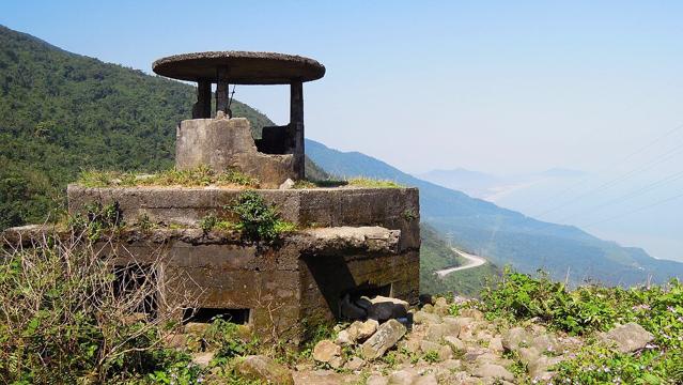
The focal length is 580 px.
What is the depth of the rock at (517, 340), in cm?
672.3
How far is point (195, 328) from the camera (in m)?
6.832
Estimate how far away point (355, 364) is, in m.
6.652
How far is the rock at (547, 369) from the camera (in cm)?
576.2
